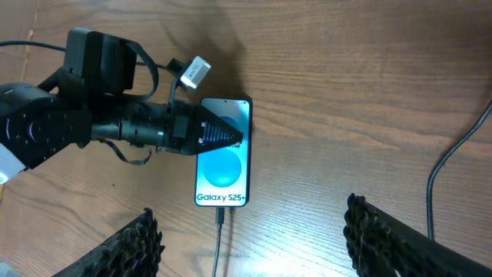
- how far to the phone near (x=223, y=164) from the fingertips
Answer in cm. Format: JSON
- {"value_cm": 27.7}
